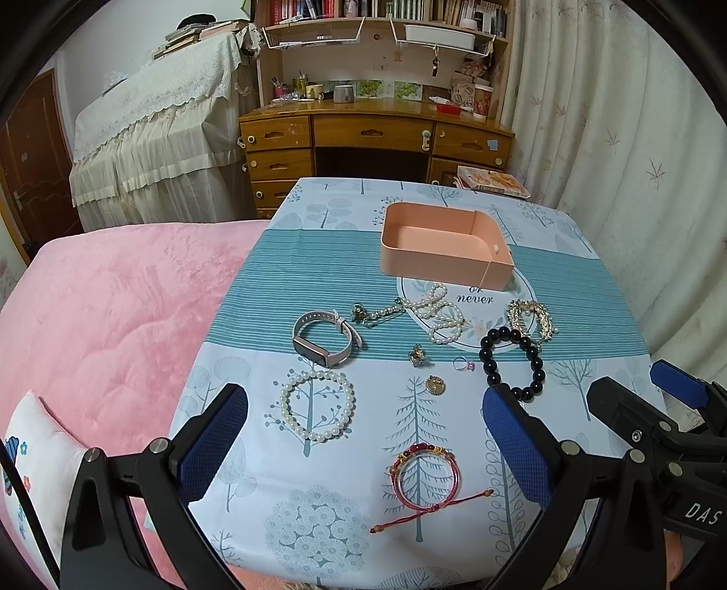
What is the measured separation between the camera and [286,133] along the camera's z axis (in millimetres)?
989

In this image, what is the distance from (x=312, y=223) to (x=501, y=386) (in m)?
0.417

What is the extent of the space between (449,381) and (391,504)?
0.442 feet

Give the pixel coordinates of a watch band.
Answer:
[325,338]

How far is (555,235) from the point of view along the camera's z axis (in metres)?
0.463

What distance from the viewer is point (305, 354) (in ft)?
0.928

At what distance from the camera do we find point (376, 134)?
0.973 metres

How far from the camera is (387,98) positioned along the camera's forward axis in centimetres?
120.7

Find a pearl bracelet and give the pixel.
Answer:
(316, 404)

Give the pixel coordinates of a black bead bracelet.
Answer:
(514, 363)

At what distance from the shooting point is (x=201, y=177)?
3.457 ft

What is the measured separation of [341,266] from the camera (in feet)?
1.251

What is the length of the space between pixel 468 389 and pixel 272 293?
261 mm

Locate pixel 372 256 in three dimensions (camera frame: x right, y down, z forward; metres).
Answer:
(0.015, -0.074, 0.396)

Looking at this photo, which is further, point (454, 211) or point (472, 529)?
point (454, 211)

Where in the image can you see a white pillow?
(37, 454)

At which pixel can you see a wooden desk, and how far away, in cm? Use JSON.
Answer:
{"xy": [373, 136], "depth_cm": 98.2}

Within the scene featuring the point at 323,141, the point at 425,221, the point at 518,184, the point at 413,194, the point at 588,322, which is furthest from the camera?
the point at 323,141

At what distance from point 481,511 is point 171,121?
163.1 cm

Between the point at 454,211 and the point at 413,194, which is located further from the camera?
the point at 413,194

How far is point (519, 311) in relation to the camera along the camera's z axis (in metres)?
0.322

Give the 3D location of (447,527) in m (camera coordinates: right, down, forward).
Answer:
(0.073, 0.187, 0.175)

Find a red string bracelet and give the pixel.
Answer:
[425, 472]
